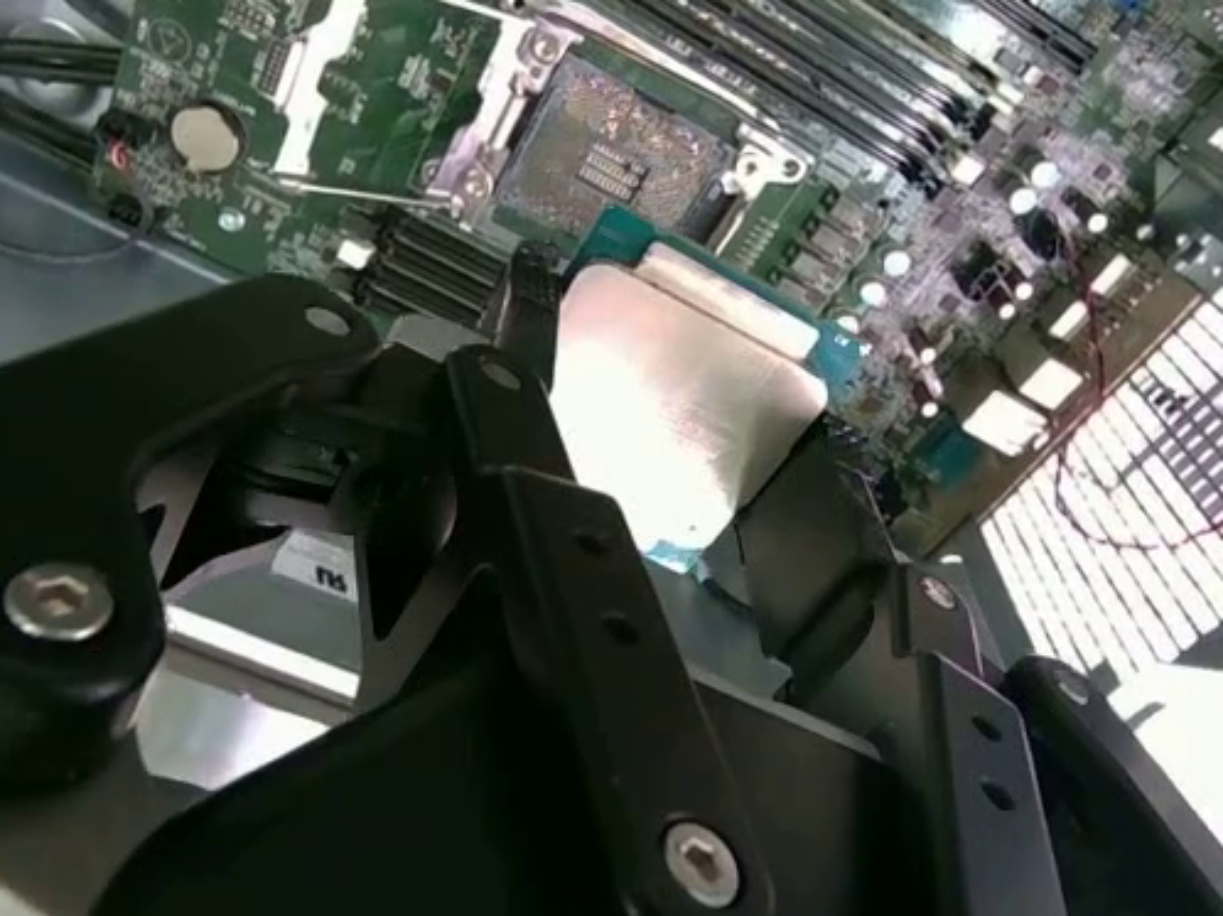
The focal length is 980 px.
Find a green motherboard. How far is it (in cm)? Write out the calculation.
Location: (902, 89)
Opposite edges: (97, 178), (1153, 178)
Size in pixels = 1153 - 97 = 1056 px
Actual size ~ 32.9 cm
Depth = focal length * actual size / size in pixels = 980 * 32.9 / 1056 = 30.5 cm
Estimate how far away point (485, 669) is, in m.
0.078
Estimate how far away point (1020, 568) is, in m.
0.305
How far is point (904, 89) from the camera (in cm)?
28.2
